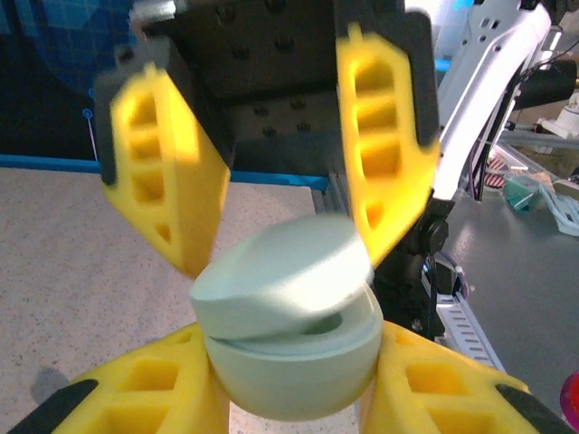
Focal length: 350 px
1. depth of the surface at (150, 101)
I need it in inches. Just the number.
4.3
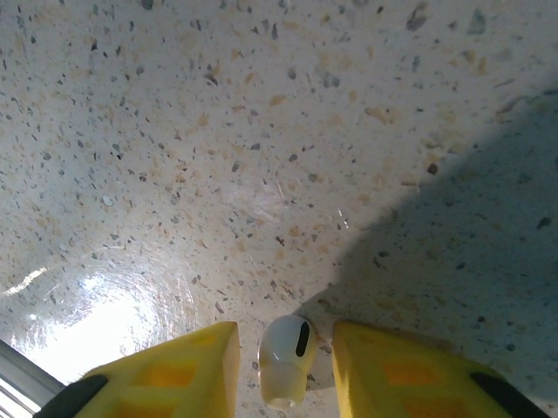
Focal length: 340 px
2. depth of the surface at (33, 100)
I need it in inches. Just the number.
4.4
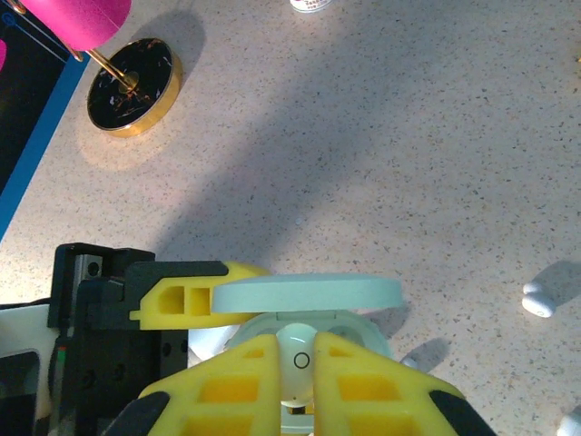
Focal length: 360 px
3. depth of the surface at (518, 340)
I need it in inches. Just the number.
10.7
